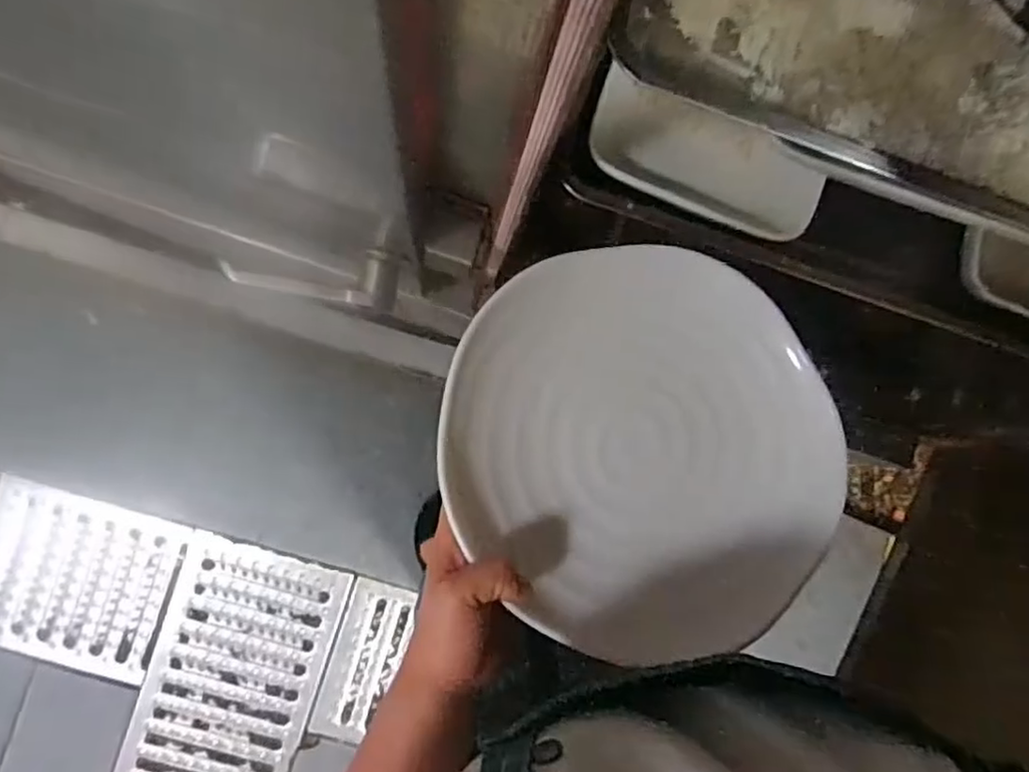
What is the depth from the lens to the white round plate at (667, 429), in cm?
41.6
